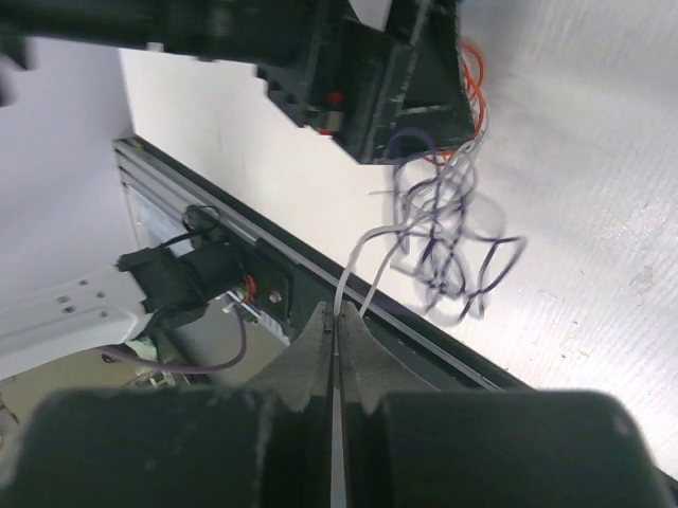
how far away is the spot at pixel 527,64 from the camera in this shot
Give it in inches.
8.6 in
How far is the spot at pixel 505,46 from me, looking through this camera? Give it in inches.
8.7 in
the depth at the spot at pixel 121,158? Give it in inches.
25.4 in
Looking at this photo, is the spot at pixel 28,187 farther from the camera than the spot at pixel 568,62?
Yep
